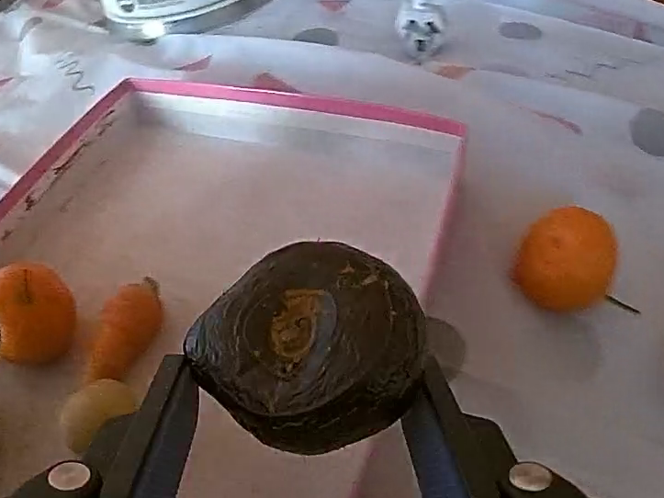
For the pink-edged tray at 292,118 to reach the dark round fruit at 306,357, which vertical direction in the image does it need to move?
down

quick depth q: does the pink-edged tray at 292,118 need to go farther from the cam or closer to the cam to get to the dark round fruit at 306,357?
closer

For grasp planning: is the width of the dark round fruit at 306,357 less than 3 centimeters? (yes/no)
no

